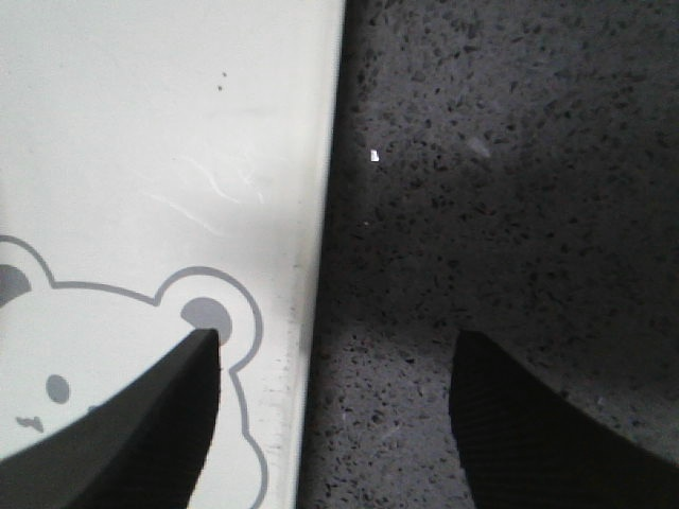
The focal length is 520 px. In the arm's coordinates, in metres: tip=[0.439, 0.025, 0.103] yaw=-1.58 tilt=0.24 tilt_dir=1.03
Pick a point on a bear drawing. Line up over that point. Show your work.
Bear drawing: at (127, 349)
Where the gripper would land: (362, 312)
Gap right in the image ≈ -0.079 m
Gap up in the image ≈ -0.022 m
Image right, in the arm's axes = (cos(yaw), sin(yaw)) = (cos(-1.58), sin(-1.58)) = (-0.009, -1.000)
Image up, in the arm's axes = (-sin(yaw), cos(yaw)) = (1.000, -0.009)
Move = gap right * image right + gap up * image up = -0.079 * (-0.009, -1.000) + (-0.022) * (1.000, -0.009) = (-0.021, 0.079) m
Goal = tip + move = (0.439, 0.025) + (-0.021, 0.079) = (0.418, 0.104) m
Length of the move = sqrt((-0.021)^2 + 0.079^2) = 0.082 m
Lined up to begin with (within 0.02 m)? 0.082 >= 0.02, so no
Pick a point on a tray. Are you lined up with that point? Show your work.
Tray: at (159, 127)
Where the gripper would land: (362, 312)
Gap right in the image ≈ -0.064 m
Gap up in the image ≈ 0.051 m
Image right, in the arm's axes = (cos(yaw), sin(yaw)) = (cos(-1.58), sin(-1.58)) = (-0.009, -1.000)
Image up, in the arm's axes = (-sin(yaw), cos(yaw)) = (1.000, -0.009)
Move = gap right * image right + gap up * image up = -0.064 * (-0.009, -1.000) + 0.051 * (1.000, -0.009) = (0.052, 0.064) m
Goal = tip + move = (0.439, 0.025) + (0.052, 0.064) = (0.491, 0.089) m
Length of the move = sqrt(0.052^2 + 0.064^2) = 0.082 m
Lined up (within 0.02 m)? 0.082 >= 0.02, so no
